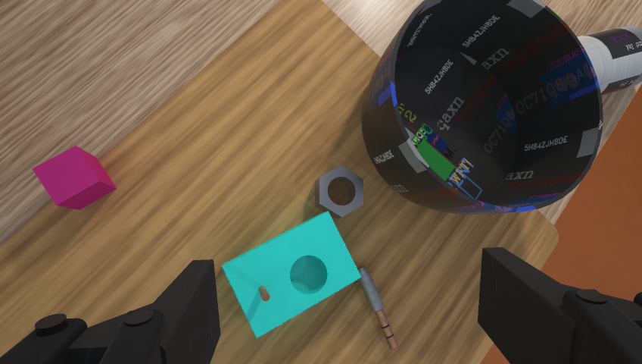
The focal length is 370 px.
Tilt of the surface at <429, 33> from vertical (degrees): 8°
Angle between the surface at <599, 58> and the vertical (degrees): 87°
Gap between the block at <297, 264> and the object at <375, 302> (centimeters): 0.5cm
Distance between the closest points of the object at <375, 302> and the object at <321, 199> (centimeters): 3.9cm
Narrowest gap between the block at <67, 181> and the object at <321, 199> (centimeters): 13.5cm
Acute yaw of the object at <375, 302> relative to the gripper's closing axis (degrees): 69°
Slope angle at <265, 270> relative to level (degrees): 0°
